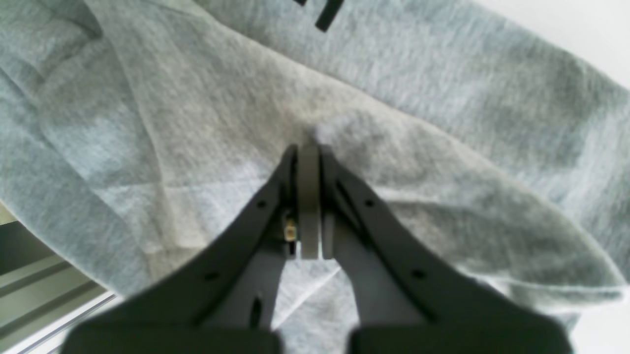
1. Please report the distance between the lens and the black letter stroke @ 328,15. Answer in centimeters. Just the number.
11.9
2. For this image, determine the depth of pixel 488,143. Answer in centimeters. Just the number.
11.8
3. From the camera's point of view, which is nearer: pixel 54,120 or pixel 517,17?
pixel 517,17
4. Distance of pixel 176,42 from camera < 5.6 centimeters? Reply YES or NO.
NO
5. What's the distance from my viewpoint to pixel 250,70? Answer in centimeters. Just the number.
12.9
